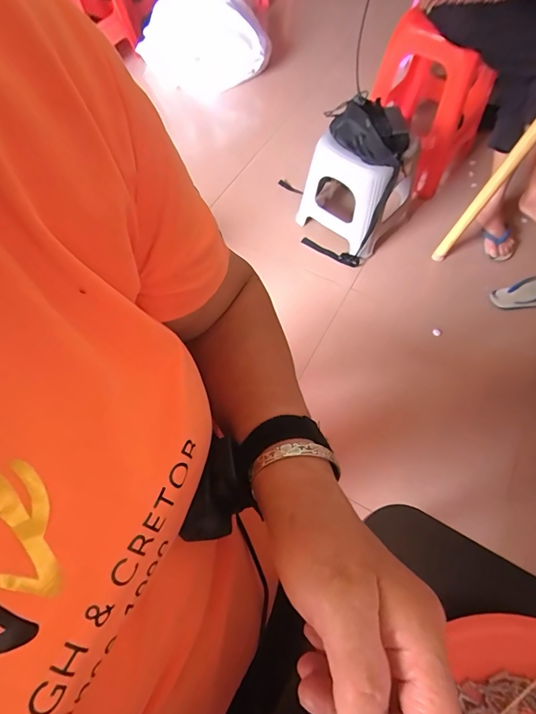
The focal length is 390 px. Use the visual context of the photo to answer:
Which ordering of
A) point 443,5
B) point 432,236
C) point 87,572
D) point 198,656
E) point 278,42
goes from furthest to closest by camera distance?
1. point 278,42
2. point 432,236
3. point 443,5
4. point 198,656
5. point 87,572

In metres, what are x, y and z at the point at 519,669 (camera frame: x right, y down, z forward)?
(0.141, 0.175, 0.219)

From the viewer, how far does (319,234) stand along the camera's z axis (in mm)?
1364

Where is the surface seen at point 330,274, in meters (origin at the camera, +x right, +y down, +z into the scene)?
(0.219, -0.286, 1.360)

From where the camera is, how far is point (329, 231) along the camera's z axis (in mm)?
1333

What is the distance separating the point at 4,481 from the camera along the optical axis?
0.479ft

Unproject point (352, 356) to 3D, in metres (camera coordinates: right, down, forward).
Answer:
(0.274, -0.002, 1.270)

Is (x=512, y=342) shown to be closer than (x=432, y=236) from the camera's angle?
Yes

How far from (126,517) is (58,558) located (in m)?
0.03

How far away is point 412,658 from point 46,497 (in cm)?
15.7

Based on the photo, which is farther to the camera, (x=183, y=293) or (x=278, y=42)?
(x=278, y=42)

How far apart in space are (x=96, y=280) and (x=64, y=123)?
59 millimetres

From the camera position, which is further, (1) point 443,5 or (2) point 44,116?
(1) point 443,5

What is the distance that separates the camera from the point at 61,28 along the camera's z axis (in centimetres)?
15.0

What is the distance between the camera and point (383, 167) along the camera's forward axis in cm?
110.6

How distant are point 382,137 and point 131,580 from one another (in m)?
1.19

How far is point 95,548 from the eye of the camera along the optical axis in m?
0.16

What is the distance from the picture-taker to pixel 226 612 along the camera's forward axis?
281 mm

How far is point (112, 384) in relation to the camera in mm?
171

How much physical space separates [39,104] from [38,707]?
0.734ft

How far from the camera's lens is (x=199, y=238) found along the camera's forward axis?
241 mm

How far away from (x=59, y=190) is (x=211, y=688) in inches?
13.10

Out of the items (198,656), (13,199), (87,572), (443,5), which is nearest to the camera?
(13,199)
